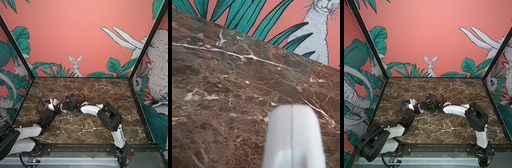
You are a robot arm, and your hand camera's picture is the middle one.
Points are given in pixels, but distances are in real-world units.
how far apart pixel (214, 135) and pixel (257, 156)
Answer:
Looks like 2.3 inches.
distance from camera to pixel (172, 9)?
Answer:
Approximately 18.4 inches.
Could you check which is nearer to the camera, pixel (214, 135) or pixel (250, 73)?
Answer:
Pixel (214, 135), it seems.
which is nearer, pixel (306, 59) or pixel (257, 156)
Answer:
That would be pixel (257, 156).
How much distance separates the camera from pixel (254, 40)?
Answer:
The camera is 18.7 inches from pixel (254, 40).
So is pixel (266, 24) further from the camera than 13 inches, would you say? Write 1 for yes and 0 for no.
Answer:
1
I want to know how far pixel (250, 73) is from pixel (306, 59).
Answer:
About 7.4 inches, straight-line.
